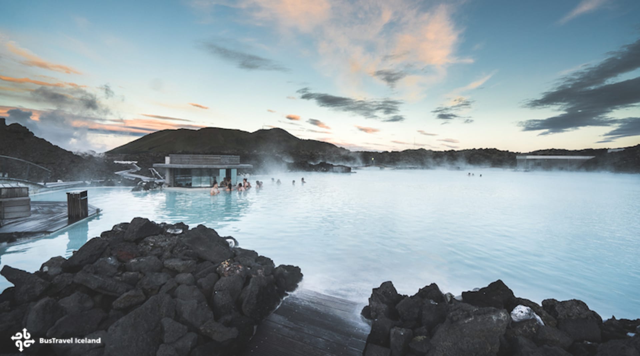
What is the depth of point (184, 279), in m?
5.21
